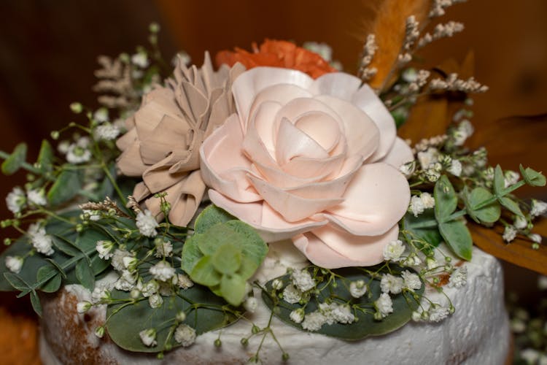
1. Range to the orange carnation?
approximately 0.339 m
2. Whats the length of the small white bloom at pixel (x=41, y=239)
approximately 0.013 m
3. How long is the green leaf at pixel (x=345, y=296) in actual size?
approximately 0.051 m
4. What's the depth of the cream colored flower at pixel (x=176, y=136) in this frame?
approximately 0.309 m
